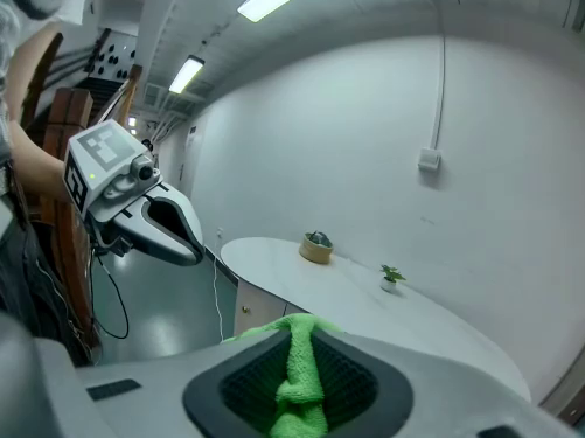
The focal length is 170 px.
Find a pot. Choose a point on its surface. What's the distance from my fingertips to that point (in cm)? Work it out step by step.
Where the fingertips would meet: pixel (289, 325), depth ≈ 10.7 cm
Pot: pixel (317, 248), depth ≈ 73.8 cm
Forward = object depth - fingertip depth = 73.8 - 10.7 = 63.1 cm
Right of the fingertips ≈ 7.7 cm
Down from the fingertips ≈ -2.9 cm
Distance = √(forward² + right² + down²) = √(63.1² + 7.7² + (-2.9)²) = 63.6 cm
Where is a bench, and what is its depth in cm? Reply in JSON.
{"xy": [391, 322], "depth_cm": 44.2}
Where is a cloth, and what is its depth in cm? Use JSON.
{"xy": [299, 389], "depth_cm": 7.9}
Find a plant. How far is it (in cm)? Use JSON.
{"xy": [391, 278], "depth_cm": 64.0}
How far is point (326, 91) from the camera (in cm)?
96.9
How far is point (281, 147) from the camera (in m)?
1.245
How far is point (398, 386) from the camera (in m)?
0.042
